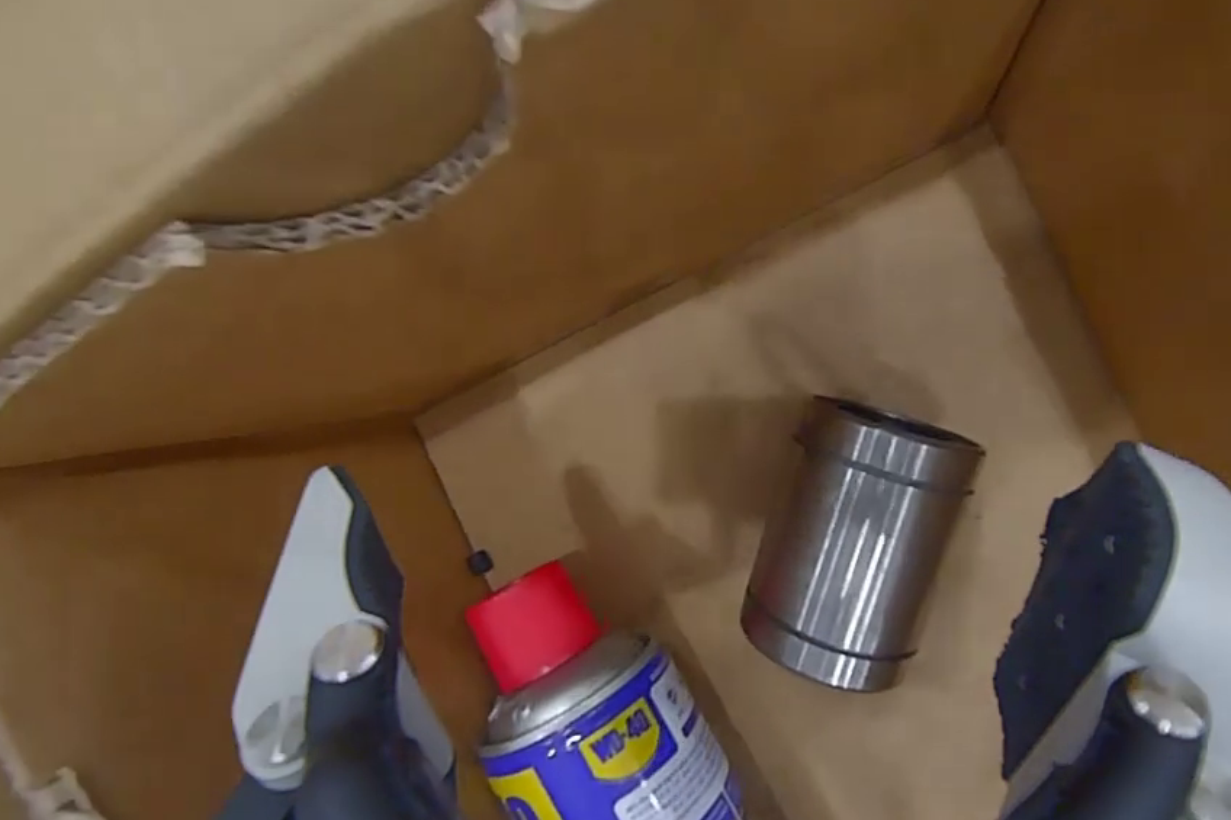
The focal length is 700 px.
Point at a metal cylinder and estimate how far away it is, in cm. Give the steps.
Position in the image: (864, 544)
Edges: (808, 680), (900, 418)
Size in the image = √((900 − 808)² + (680 − 418)²) = 278 px
True size ≈ 7.1 cm
Depth = focal length × true size / size in the image = 700 × 7.1 / 278 = 17.9 cm
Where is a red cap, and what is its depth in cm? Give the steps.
Position in the image: (533, 627)
Edges: (484, 655), (584, 596)
Size in the image = √((584 − 484)² + (655 − 596)²) = 116 px
True size ≈ 3.4 cm
Depth = focal length × true size / size in the image = 700 × 3.4 / 116 = 20.5 cm
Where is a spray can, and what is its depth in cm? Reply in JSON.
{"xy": [604, 758], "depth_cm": 18.5}
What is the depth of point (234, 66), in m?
0.078
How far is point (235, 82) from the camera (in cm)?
7.9
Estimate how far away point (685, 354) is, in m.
0.229
